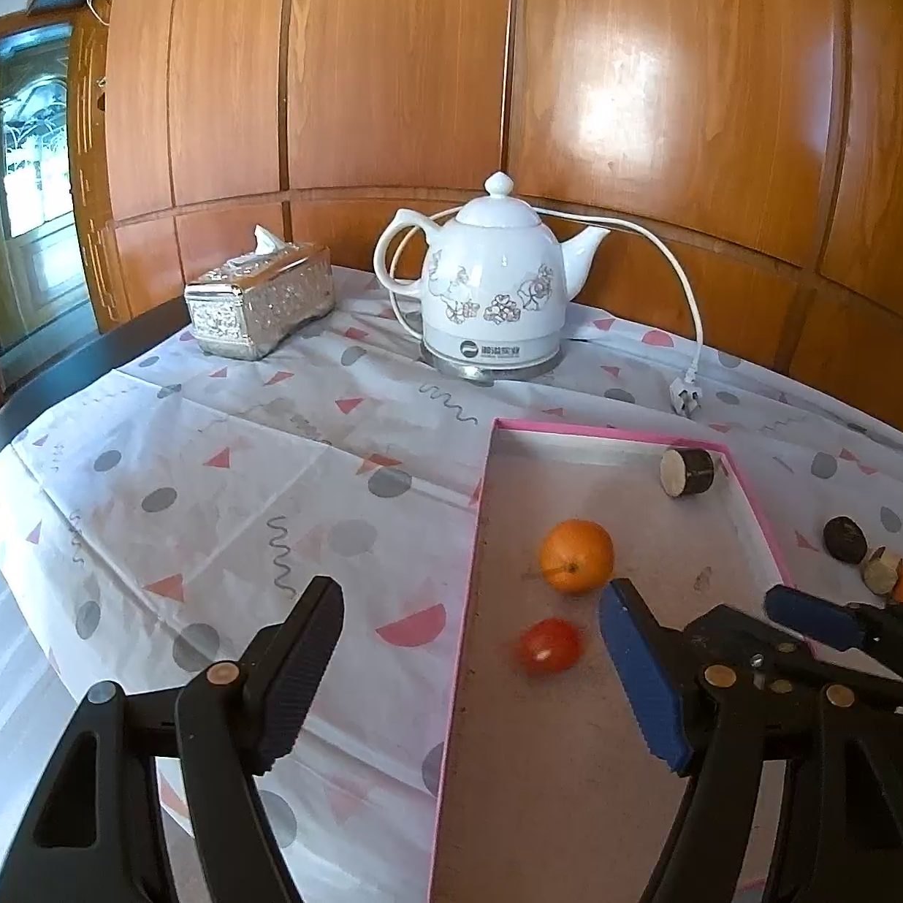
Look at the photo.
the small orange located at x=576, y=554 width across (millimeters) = 40
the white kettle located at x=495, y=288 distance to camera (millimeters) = 373
